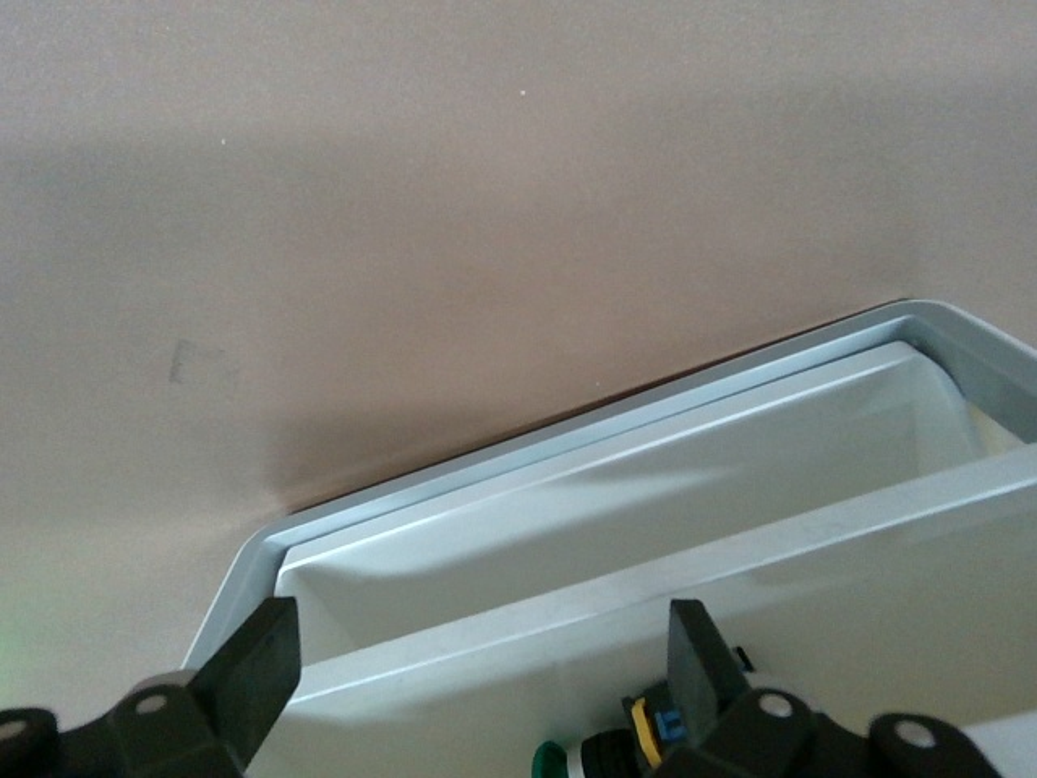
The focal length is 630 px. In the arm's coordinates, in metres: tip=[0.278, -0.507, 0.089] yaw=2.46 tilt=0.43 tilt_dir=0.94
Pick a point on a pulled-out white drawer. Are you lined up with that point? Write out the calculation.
Pulled-out white drawer: pixel (569, 457)
Spot straight below the gripper: (490, 429)
Gap right in the picture ≈ 0.030 m
Gap up in the picture ≈ 0.000 m
Picture right, in the arm's axes = (cos(yaw), sin(yaw)) = (cos(2.46), sin(2.46)) = (-0.777, 0.630)
Picture up, in the arm's axes = (-sin(yaw), cos(yaw)) = (-0.630, -0.777)
Move = gap right × picture right + gap up × picture up = 0.030 × (-0.777, 0.630) + 0.000 × (-0.630, -0.777) = (-0.023, 0.019) m
Goal = tip + move = (0.278, -0.507) + (-0.023, 0.019) = (0.255, -0.488) m
Length of the move = √((-0.023)² + 0.019²) = 0.030 m
Lined up (within 0.02 m)? 0.030 ≥ 0.02, so no
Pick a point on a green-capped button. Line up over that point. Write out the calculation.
Green-capped button: pixel (624, 752)
Spot straight below the gripper: (490, 429)
Gap right in the picture ≈ 0.041 m
Gap up in the picture ≈ -0.055 m
Picture right, in the arm's axes = (cos(yaw), sin(yaw)) = (cos(2.46), sin(2.46)) = (-0.777, 0.630)
Picture up, in the arm's axes = (-sin(yaw), cos(yaw)) = (-0.630, -0.777)
Move = gap right × picture right + gap up × picture up = 0.041 × (-0.777, 0.630) + (-0.055) × (-0.630, -0.777) = (0.003, 0.069) m
Goal = tip + move = (0.278, -0.507) + (0.003, 0.069) = (0.281, -0.438) m
Length of the move = √(0.003² + 0.069²) = 0.069 m
Lined up before moving (within 0.02 m)? 0.069 ≥ 0.02, so no
